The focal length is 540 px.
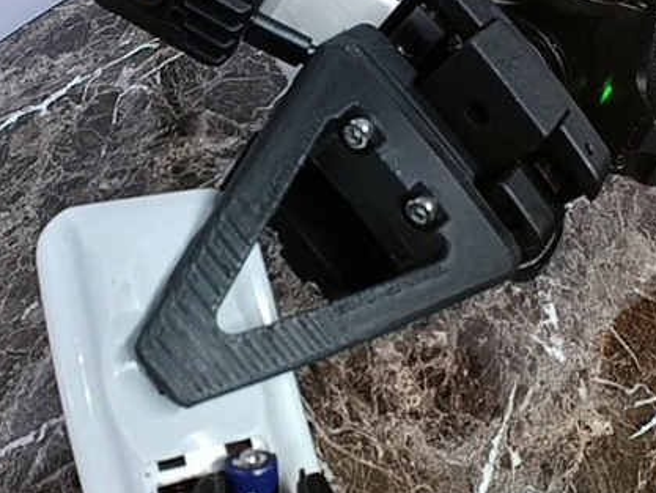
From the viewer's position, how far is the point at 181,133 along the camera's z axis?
0.415 m

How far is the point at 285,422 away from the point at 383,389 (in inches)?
8.22

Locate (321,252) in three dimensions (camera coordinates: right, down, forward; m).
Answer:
(-0.002, 0.002, 0.137)

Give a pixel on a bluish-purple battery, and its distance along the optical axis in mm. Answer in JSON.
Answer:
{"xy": [249, 479], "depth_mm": 87}

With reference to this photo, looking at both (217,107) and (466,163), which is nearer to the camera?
(466,163)

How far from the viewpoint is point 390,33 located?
0.128 metres

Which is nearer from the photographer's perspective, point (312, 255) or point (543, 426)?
point (312, 255)

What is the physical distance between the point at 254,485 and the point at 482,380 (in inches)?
9.91

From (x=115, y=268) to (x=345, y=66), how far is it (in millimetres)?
63

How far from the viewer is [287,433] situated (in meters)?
0.103

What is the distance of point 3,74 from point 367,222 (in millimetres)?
493

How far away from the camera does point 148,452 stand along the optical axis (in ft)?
0.298

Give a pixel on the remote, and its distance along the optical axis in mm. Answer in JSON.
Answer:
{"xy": [114, 334], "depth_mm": 95}

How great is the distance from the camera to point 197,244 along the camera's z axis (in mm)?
99

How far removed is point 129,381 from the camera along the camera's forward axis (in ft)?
0.306

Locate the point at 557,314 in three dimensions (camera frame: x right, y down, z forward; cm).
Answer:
(15.6, 4.7, 34.3)

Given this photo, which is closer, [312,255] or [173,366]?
[173,366]

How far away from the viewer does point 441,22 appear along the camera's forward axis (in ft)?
0.377

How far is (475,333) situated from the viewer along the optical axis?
1.085 ft
